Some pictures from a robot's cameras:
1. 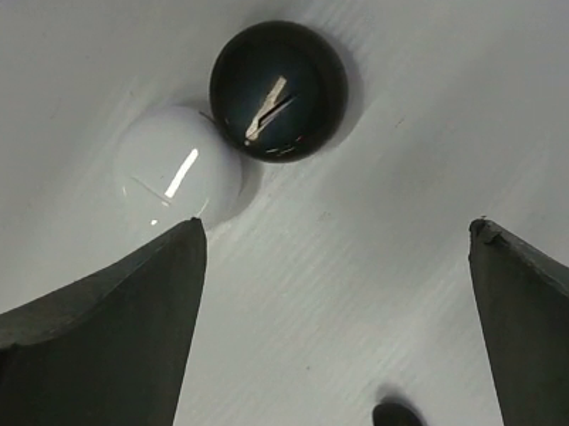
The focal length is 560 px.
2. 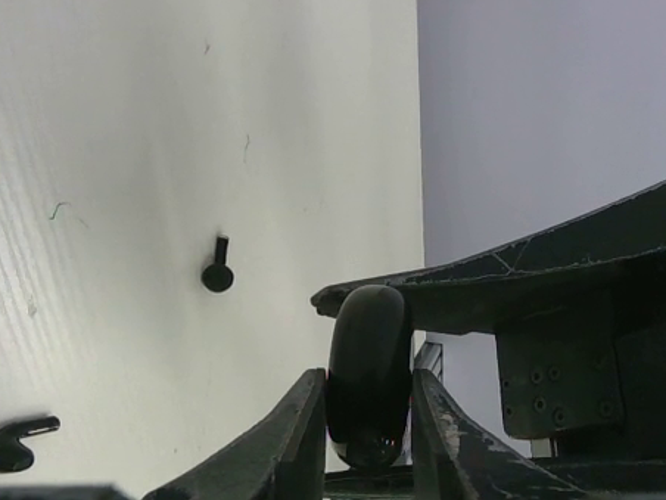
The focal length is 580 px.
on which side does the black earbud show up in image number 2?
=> left
